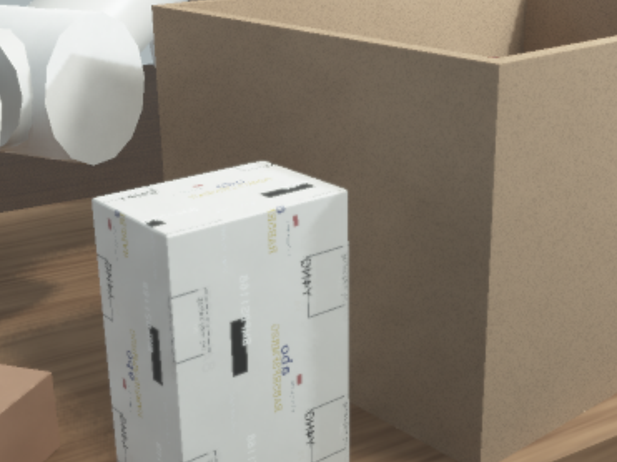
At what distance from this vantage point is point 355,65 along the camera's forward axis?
20.88 inches

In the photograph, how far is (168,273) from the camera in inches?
16.13

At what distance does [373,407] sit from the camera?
23.13 inches

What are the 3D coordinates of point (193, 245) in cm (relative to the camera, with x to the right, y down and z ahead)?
(-4.7, 0.6, 41.3)

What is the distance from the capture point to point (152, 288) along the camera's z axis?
0.425 meters

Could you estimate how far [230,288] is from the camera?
431 millimetres

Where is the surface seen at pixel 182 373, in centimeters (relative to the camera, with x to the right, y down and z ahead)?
(-5.4, 6.1, 42.6)

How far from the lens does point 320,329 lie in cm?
47.1

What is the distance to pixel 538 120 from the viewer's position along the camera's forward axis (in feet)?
1.589

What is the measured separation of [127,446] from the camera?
1.593ft

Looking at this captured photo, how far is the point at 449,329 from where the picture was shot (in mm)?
521

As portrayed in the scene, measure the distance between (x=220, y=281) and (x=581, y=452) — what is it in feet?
0.825

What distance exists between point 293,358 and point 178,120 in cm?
26.6

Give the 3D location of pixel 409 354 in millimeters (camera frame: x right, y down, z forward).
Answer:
(56, 69, 551)
